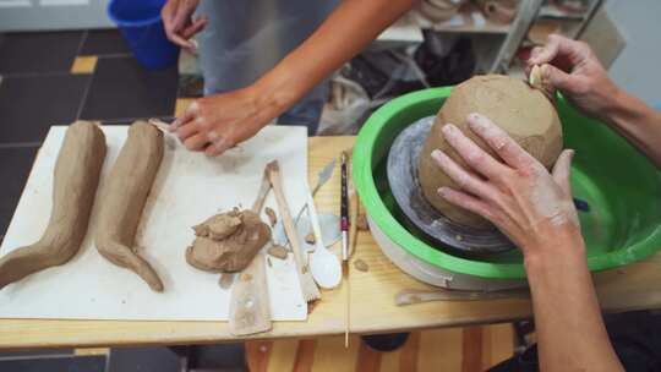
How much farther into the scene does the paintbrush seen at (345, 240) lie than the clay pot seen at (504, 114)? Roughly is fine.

About 9 centimetres further away.

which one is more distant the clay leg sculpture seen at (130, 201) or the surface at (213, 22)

It would be the surface at (213, 22).

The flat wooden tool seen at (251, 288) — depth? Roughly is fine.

Looks like 59 centimetres.

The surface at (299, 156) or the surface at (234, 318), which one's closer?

Pretty sure it's the surface at (234, 318).

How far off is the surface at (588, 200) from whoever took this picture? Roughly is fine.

Looks like 71 centimetres.

